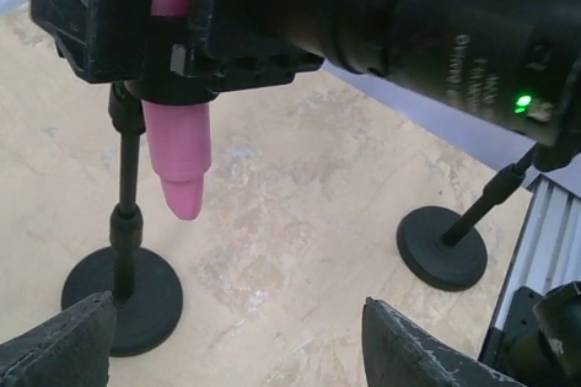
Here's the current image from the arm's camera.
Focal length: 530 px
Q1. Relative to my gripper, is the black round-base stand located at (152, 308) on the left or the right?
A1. The answer is left.

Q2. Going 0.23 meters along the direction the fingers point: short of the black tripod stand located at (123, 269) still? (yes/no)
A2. no

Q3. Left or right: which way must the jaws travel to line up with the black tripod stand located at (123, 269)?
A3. The black tripod stand located at (123, 269)? left.

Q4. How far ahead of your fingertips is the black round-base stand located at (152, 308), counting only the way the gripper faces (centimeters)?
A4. 18.2 centimeters ahead.

